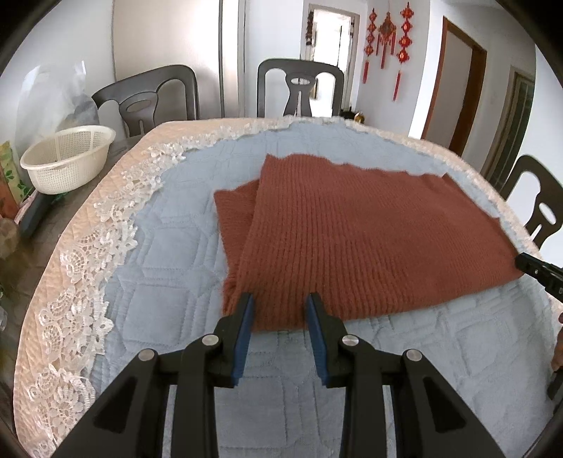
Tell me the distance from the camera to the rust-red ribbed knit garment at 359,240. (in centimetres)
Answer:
approx. 15.7 cm
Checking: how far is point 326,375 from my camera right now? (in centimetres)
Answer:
approx. 6.5 cm
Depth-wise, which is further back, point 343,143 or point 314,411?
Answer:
point 343,143
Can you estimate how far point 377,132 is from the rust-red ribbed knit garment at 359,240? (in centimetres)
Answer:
approx. 40.2 cm
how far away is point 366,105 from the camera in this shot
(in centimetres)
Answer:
approx. 252.2 cm
